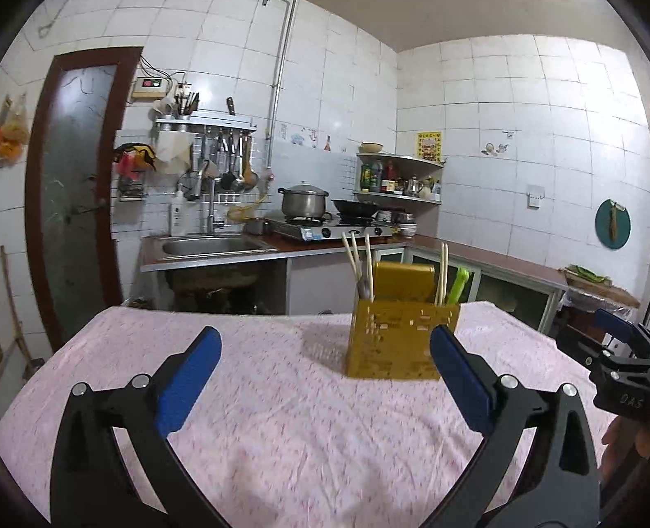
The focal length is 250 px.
**Give me the range from the camera to point <429, 125>. [cm]**
approximately 192.0 centimetres

**Determine the distance from point <293, 62> to point <407, 104>. [cm]**
approximately 124.2 centimetres

**Depth reading at point <319, 328> (cm)?**
approximately 49.2 centimetres

**closer one? point <211, 400> / point <293, 62>**
point <211, 400>

